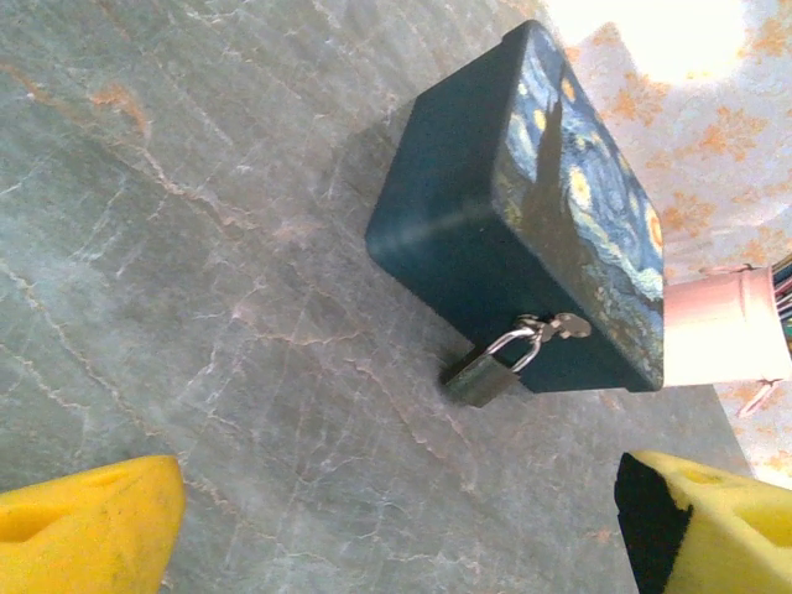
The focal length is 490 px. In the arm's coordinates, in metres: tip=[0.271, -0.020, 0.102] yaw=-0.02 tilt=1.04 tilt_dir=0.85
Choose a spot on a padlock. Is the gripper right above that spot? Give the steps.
Padlock: pixel (485, 373)
Spot straight below the gripper: (186, 461)
Offset right in the picture ≈ 0.133 m
Offset up in the picture ≈ 0.037 m
Picture right, in the arm's axes = (cos(yaw), sin(yaw)) = (cos(-0.02), sin(-0.02)) = (1.000, -0.020)
Picture up, in the arm's axes = (-sin(yaw), cos(yaw)) = (0.020, 1.000)
Move = offset right · picture right + offset up · picture up = 0.133 · (1.000, -0.020) + 0.037 · (0.020, 1.000) = (0.134, 0.034) m
New position = tip + move = (0.271, -0.020) + (0.134, 0.034) = (0.405, 0.014) m
Length of the move = √(0.134² + 0.034²) = 0.138 m
Lined up (within 0.02 m)? 0.138 ≥ 0.02, so no
